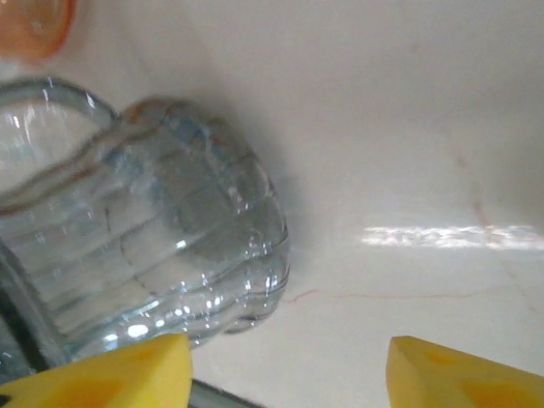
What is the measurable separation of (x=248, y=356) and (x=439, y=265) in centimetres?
13.7

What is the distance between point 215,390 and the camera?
27.2cm

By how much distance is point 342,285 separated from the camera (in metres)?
0.16

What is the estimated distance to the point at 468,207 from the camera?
119 millimetres

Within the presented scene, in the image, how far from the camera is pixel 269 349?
0.700 ft

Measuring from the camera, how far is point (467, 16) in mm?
102

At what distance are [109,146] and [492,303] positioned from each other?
0.438 feet

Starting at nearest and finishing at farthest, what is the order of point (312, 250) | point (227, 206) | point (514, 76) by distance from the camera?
point (514, 76) → point (227, 206) → point (312, 250)

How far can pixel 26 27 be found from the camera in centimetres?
21.8

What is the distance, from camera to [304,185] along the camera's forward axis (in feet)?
0.52

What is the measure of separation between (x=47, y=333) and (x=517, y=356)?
0.465ft

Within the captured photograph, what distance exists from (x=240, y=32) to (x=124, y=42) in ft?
0.25

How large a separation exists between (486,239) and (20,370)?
13.6 centimetres

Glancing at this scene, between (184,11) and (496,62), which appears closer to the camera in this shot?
(496,62)

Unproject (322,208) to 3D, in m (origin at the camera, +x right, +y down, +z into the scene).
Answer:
(0.019, 0.002, 0.155)

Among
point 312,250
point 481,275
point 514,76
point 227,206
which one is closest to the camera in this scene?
point 514,76

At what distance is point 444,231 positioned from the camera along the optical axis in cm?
12.7

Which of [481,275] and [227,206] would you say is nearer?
[481,275]

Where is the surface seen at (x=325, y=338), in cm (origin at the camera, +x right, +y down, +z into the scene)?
(2.4, 6.1, 18.2)

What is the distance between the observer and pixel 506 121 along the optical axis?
0.343 ft

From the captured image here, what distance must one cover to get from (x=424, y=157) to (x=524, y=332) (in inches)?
2.46

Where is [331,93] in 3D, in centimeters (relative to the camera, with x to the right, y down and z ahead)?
(2.0, -3.6, 13.5)

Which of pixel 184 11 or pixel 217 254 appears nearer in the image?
pixel 217 254
